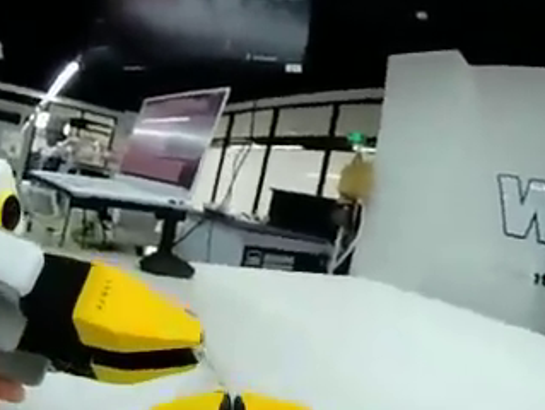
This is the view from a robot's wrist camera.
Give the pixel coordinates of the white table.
(x=508, y=383)

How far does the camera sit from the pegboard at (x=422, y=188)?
not in this picture

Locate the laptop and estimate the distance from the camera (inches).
(x=180, y=135), 29.9 in

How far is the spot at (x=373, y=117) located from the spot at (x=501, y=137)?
~63.5 in

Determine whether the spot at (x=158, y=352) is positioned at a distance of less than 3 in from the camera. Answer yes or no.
no

